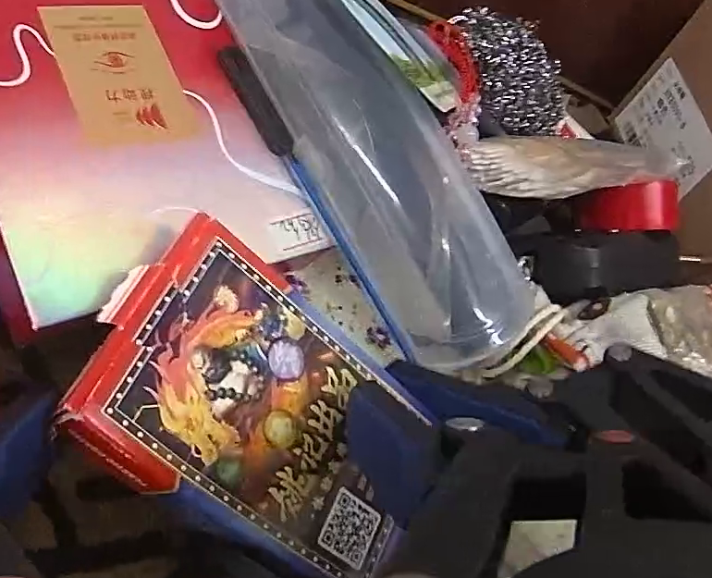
- How far off is the spot at pixel (304, 33) from whoever took this picture? (in centimeters)
= 20.5
- Not the pixel distance, the real one: how far is the spot at pixel (222, 101) from the spot at pixel (304, 33)? (in centimeters)
= 3.4
- depth check: the spot at pixel (114, 362) vs the spot at pixel (529, 202), which is farther
= spot at pixel (529, 202)
- What depth would a depth sensor at the camera report for the spot at pixel (665, 280)? (in centimeters)
= 24.6
- From the camera, how far is the spot at pixel (222, 101)? (in centimeters)
= 20.0
- Looking at this photo, what's the depth of the spot at pixel (539, 162)? (in centimeters)
= 23.3
- Estimate the distance between the camera and the spot at pixel (244, 454). (in centimeters)
= 14.4
- Report the point-to-point distance between the spot at pixel (529, 202) and the spot at pixel (665, 280). (in centimeters)
= 6.5
